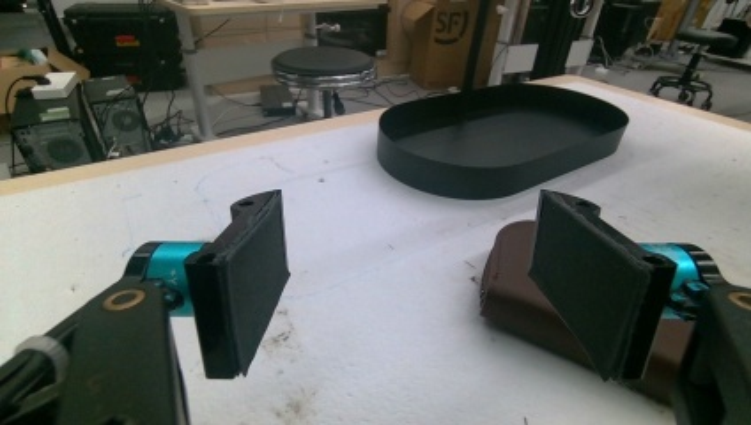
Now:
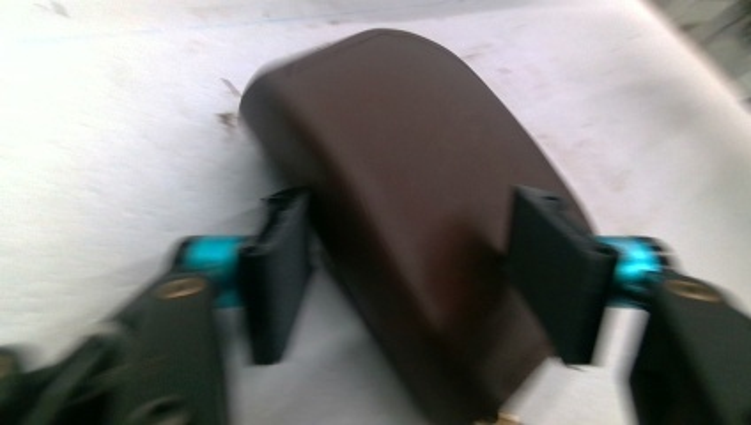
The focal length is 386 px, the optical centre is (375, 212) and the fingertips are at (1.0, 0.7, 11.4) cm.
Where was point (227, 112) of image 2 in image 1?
[473, 276]
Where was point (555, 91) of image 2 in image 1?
[668, 221]
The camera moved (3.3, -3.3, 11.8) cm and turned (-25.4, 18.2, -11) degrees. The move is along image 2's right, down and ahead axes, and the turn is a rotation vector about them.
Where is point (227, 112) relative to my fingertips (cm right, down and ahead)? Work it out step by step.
Match in image 1: (473, 276)
Lens distortion: small
With the camera's turn undone = (473, 276) rotated by (25.4, -18.2, 11) degrees = (351, 107)
Parallax in x = 351 − 227 = 124 px
Pixels from centre = 351 − 375 = -24 px
Depth = (focal length × move right − pixels from centre × move ahead) / parallax = (386 × 3.3 − (-24) × 11.8) / 124 = (1273.8 − (-283.2)) / 124 = 1557 / 124 = 12.6 cm
Right of the camera = (x − centre x) × depth / focal length = (227 − 375) × 12.6 / 386 = -4.8 cm
Down from the camera = (y − centre y) × depth / focal length = (112 − 212) × 12.6 / 386 = -3.3 cm
Offset = (right, down, depth) − fingertips = (-4.8, -3.3, 12.6) − (1.0, 0.7, 11.4) = (-5.8, -4.0, 1.2) cm
Would closing now pinch that exact spot? no
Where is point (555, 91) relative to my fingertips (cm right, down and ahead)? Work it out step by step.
Match in image 1: (668, 221)
Lens distortion: small, but the parallax is too slight for a reliable depth
Depth ≈ 22.0 cm
Right of the camera = (x − centre x) × depth / focal length = (555 − 375) × 22.0 / 386 = 10.3 cm
Down from the camera = (y − centre y) × depth / focal length = (91 − 212) × 22.0 / 386 = -6.9 cm
Offset = (right, down, depth) − fingertips = (10.3, -6.9, 22.0) − (1.0, 0.7, 11.4) = (9.3, -7.6, 10.6) cm
Would closing now pinch that exact spot? no
